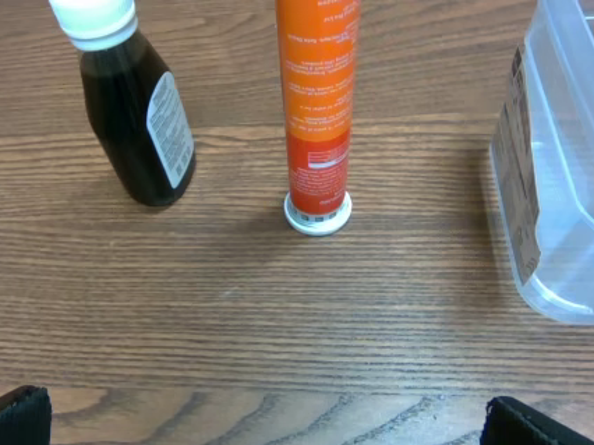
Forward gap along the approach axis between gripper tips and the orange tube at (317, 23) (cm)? 8.4
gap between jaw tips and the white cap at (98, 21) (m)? 0.153
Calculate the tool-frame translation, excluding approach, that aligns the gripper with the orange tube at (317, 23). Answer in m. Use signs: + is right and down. (+0.016, -0.075)
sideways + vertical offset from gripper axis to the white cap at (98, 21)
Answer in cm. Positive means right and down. (-6.2, -7.6)
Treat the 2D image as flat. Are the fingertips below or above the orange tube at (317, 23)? below
